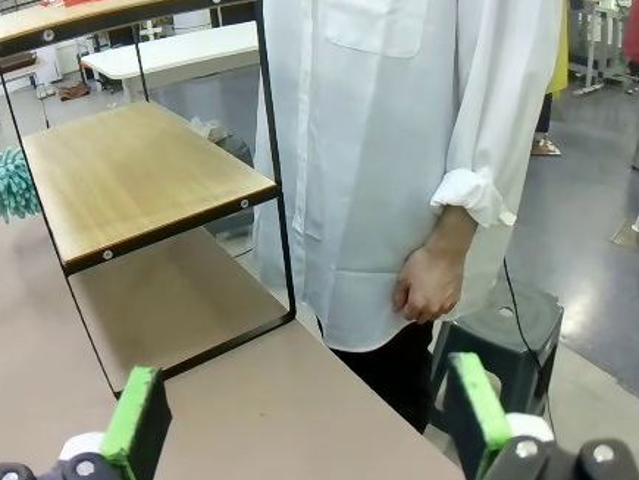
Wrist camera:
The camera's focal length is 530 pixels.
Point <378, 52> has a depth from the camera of 57 cm.
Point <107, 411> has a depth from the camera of 46 cm.
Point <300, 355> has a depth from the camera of 52 cm.
